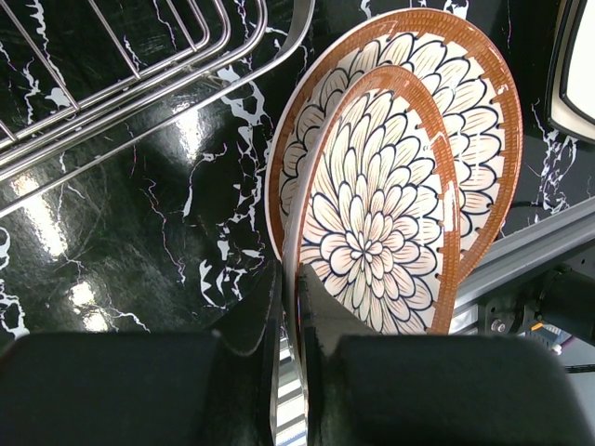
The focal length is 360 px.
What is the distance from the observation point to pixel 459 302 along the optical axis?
0.353m

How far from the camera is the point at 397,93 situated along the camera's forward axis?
0.220 meters

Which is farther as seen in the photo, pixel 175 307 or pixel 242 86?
pixel 175 307

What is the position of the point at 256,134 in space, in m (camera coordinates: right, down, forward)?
(-0.027, -0.057, 0.225)

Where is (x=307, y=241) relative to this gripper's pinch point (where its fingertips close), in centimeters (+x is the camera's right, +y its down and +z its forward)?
(0.6, -1.2, 3.4)

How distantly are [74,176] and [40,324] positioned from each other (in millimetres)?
90

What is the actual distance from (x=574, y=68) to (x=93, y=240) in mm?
349

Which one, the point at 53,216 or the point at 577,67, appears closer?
the point at 53,216

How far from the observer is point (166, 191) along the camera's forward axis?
8.42 inches

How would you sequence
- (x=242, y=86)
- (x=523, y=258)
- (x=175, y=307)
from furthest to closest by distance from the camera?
1. (x=523, y=258)
2. (x=175, y=307)
3. (x=242, y=86)

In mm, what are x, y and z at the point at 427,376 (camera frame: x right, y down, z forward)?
(12, 14, 32)

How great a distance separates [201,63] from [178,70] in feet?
0.042

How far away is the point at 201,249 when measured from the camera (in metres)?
0.233

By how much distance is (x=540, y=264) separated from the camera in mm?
389

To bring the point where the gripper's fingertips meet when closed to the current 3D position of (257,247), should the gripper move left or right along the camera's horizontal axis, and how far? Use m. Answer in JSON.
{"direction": "left", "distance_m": 0.027}

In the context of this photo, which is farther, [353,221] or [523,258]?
[523,258]

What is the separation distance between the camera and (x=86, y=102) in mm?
185

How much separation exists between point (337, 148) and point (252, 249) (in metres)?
0.093

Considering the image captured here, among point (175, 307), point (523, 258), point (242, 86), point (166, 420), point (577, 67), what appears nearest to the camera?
point (166, 420)

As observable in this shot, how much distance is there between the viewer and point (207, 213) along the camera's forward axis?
22.8cm

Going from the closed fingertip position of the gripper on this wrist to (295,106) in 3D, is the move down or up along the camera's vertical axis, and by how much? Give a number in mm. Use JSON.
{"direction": "up", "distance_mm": 88}

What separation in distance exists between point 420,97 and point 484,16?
0.341 ft

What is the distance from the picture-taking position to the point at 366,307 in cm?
23.7

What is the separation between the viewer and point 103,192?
0.657 ft

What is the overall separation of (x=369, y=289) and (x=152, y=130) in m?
0.164

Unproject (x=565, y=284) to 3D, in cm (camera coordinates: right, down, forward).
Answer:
(27.5, 6.0, 37.0)

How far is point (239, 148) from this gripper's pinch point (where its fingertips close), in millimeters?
106
